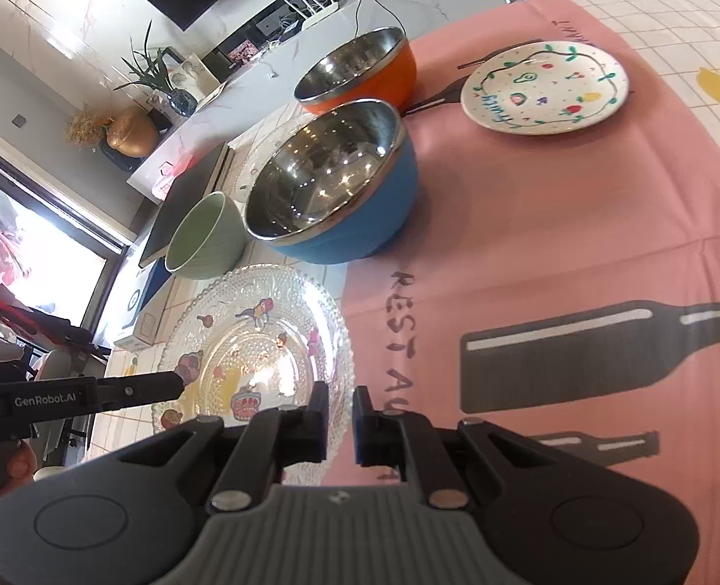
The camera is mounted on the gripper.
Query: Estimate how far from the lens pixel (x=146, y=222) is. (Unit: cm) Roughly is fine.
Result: 228 cm
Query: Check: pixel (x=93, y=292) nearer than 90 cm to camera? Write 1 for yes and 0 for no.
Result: 0
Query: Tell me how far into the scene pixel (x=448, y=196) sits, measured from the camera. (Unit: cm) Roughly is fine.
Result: 26 cm
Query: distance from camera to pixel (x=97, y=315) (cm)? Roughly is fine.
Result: 208 cm
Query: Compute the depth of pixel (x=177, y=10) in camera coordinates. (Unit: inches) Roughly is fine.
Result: 50 in
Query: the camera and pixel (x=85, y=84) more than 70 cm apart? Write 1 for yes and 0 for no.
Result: 1
